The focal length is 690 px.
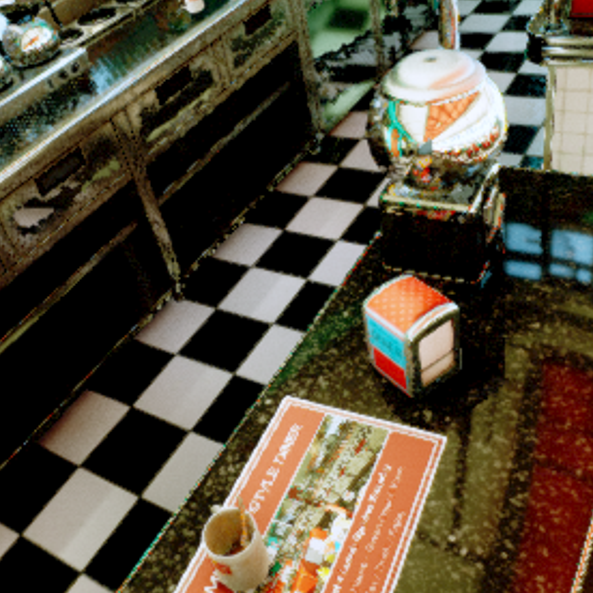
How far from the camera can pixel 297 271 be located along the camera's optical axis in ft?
11.4

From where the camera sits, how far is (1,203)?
7.89ft

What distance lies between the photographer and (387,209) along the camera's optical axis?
143 cm

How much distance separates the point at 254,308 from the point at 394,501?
2235 millimetres

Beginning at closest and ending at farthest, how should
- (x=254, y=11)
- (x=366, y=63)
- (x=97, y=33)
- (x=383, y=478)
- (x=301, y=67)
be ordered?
1. (x=383, y=478)
2. (x=97, y=33)
3. (x=254, y=11)
4. (x=301, y=67)
5. (x=366, y=63)

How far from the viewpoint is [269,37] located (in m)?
3.60

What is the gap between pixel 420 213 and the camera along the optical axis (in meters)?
1.40

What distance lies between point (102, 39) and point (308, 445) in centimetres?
268

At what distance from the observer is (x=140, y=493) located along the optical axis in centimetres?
264

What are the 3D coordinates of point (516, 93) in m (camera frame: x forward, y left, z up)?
(4.46, -1.40, 1.31)

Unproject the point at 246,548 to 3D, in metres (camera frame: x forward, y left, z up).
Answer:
(1.01, 0.08, -0.37)

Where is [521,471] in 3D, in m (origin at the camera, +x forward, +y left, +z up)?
(1.15, -0.36, -0.28)

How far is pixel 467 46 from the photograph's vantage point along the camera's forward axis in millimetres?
5132

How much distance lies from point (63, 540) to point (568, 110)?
241cm

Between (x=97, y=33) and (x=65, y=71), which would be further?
(x=97, y=33)

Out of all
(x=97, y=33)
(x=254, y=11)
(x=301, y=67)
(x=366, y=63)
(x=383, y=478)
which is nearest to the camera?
(x=383, y=478)

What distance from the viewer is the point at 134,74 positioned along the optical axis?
2820 mm

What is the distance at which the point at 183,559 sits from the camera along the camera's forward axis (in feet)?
3.71

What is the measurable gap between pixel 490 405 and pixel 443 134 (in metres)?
0.49

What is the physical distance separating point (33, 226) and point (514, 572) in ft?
6.95

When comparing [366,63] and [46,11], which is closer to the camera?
[46,11]

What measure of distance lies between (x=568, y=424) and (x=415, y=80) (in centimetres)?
65

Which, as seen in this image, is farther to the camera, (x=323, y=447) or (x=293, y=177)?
(x=293, y=177)
